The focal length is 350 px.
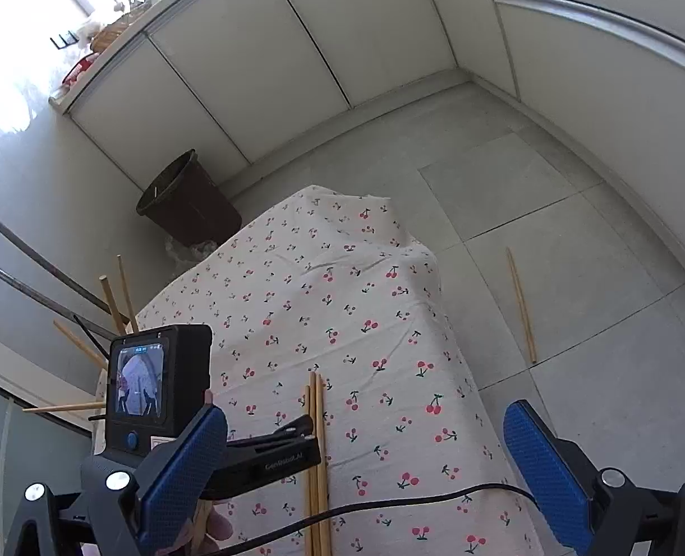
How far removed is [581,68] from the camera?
41.7 cm

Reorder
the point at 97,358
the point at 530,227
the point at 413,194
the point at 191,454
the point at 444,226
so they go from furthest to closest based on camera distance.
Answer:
the point at 413,194 → the point at 444,226 → the point at 530,227 → the point at 97,358 → the point at 191,454

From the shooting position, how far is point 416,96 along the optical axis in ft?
3.55

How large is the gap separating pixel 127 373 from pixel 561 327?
0.58 meters

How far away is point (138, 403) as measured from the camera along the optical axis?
0.17 meters

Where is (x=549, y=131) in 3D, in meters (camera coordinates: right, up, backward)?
(0.529, 0.400, -0.732)

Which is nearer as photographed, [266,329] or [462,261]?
[266,329]

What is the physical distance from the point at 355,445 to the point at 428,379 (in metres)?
0.09

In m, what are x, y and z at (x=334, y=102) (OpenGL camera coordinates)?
(-0.034, 0.594, -1.060)

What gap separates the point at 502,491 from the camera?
201 mm

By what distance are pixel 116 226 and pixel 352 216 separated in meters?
0.89

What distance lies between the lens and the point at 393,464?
24.7cm

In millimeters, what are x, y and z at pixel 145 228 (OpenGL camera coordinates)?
(-702, 190, -1082)

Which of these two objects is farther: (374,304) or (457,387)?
(374,304)

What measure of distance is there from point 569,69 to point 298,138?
89.8 cm

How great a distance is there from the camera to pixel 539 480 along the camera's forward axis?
0.07 m

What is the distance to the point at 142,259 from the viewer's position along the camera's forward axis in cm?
101.8

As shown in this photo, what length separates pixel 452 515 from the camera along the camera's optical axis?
20.1cm

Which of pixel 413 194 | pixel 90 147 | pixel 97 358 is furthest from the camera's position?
pixel 90 147

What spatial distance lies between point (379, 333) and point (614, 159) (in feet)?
1.86

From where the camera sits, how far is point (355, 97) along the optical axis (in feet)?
3.48

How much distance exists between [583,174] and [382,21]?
0.74 m

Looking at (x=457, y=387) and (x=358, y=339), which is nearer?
(x=457, y=387)
